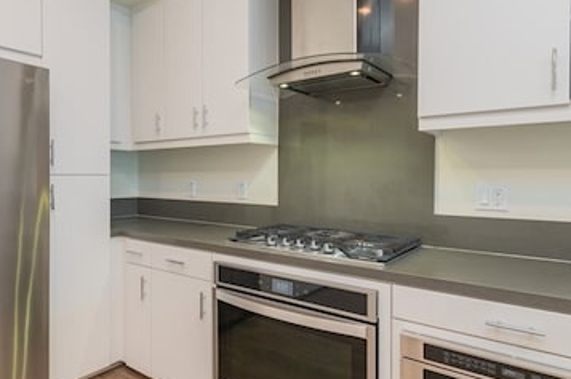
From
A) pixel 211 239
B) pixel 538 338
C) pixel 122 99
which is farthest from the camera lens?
pixel 122 99

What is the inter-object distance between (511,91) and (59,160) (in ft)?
6.81

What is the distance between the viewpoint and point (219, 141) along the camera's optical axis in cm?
234

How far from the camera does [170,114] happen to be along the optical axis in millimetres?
2504

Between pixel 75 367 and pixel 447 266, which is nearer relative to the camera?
pixel 447 266

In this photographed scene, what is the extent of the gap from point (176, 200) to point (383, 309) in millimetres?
1803

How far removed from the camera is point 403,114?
2128mm

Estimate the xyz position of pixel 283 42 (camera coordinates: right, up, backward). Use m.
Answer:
(-0.04, 0.89, -2.44)

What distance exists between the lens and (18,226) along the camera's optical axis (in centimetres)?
168

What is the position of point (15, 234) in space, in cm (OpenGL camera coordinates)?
(-128, -21, -167)

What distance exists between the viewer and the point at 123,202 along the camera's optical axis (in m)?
3.01

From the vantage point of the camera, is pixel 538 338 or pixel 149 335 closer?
pixel 538 338

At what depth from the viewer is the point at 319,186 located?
7.75 feet

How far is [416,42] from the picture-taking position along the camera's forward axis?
208 centimetres

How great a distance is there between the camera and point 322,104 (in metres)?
2.34

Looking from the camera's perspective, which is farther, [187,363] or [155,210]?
[155,210]

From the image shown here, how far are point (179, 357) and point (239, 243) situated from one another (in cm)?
77

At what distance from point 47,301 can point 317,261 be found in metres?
1.36

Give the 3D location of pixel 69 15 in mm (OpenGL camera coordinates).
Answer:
(-1225, 990, -2029)

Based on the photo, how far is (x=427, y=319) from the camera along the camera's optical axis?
151 cm

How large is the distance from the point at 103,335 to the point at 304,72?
1.92 m

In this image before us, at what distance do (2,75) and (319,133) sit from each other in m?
1.66

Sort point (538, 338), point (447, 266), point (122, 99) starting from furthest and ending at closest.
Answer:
point (122, 99)
point (447, 266)
point (538, 338)
